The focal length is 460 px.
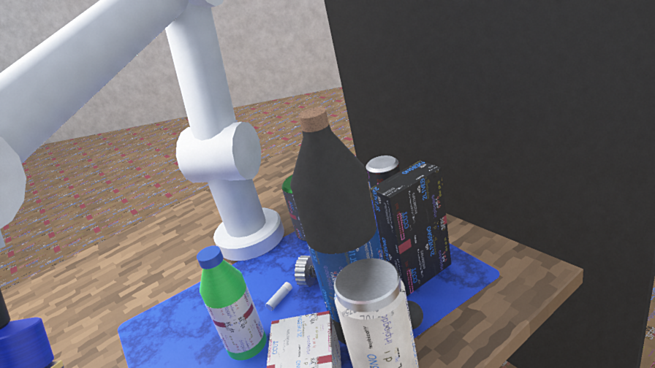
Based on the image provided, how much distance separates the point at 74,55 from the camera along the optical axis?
503mm

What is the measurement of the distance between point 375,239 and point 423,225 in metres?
0.116

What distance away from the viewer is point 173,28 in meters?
0.690

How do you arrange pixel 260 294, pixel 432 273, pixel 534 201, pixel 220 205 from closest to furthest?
pixel 432 273
pixel 260 294
pixel 220 205
pixel 534 201

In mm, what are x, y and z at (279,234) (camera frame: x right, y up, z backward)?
(-88, -92, -840)

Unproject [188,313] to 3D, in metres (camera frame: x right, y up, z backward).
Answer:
(-0.221, -0.206, -0.728)

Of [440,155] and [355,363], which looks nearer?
[355,363]

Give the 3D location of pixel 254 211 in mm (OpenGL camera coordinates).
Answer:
(-130, -49, -814)

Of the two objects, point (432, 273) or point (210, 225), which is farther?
point (210, 225)

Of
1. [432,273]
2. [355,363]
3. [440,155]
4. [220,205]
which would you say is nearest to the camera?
[355,363]

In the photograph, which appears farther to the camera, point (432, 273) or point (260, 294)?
point (260, 294)

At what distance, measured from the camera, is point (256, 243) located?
804 mm

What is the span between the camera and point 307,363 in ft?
1.679

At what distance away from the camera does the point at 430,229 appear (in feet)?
2.111

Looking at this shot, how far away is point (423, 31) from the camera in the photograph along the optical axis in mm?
958

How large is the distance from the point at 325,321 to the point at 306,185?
0.181 metres

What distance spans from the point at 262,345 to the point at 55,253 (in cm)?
212.4

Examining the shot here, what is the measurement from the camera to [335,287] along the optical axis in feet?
1.592

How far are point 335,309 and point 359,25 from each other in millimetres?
762

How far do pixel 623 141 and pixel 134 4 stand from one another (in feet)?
2.457

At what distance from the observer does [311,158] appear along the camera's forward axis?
48.9 centimetres

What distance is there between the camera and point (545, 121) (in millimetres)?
826

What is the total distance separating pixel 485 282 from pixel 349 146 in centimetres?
206.1
